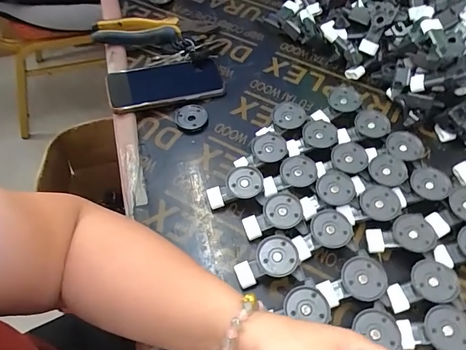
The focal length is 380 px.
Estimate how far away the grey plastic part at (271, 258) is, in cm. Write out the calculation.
Edges: (234, 270), (297, 249)
Real size parallel to the image plane ~ 7.1 cm
Size in the image = sqrt((297 - 234)**2 + (270 - 249)**2) = 66 px
Depth = focal length * real size / size in the image = 380 * 7.1 / 66 = 40.9 cm
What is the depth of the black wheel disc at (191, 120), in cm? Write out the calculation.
Edges: (174, 118), (208, 118)
Real size parallel to the image plane ~ 4.7 cm
Size in the image = 208 - 174 = 34 px
Depth = focal length * real size / size in the image = 380 * 4.7 / 34 = 52.5 cm
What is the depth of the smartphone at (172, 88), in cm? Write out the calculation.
Edges: (107, 94), (220, 74)
Real size parallel to the image plane ~ 16.6 cm
Size in the image = sqrt((220 - 107)**2 + (94 - 74)**2) = 115 px
Depth = focal length * real size / size in the image = 380 * 16.6 / 115 = 54.9 cm
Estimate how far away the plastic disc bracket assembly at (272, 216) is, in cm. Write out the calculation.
Edges: (242, 223), (301, 205)
Real size parallel to the image plane ~ 7.1 cm
Size in the image = sqrt((301 - 242)**2 + (223 - 205)**2) = 62 px
Depth = focal length * real size / size in the image = 380 * 7.1 / 62 = 43.5 cm
